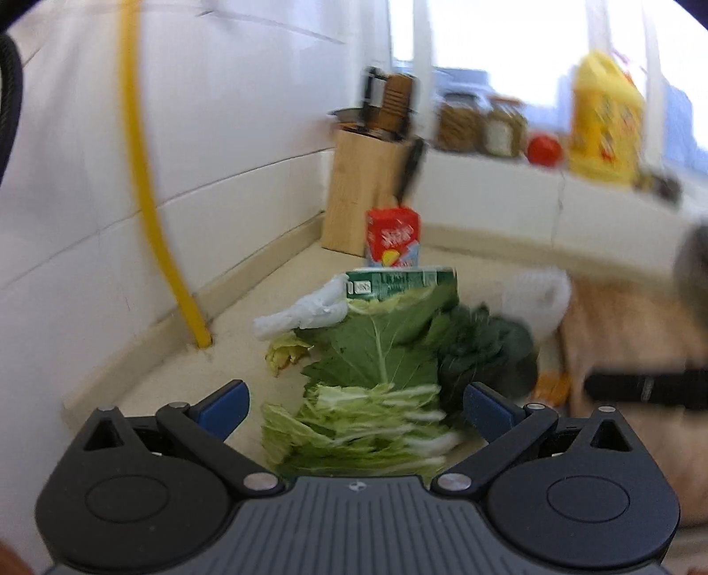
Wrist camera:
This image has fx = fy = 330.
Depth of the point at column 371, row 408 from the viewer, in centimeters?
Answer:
22 cm
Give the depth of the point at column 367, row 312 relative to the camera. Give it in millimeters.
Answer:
337 mm
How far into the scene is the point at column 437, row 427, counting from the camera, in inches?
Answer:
9 in
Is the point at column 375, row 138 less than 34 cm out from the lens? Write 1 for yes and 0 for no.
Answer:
0
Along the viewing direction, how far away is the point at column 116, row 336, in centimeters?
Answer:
28 cm
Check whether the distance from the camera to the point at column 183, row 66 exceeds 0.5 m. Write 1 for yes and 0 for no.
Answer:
0
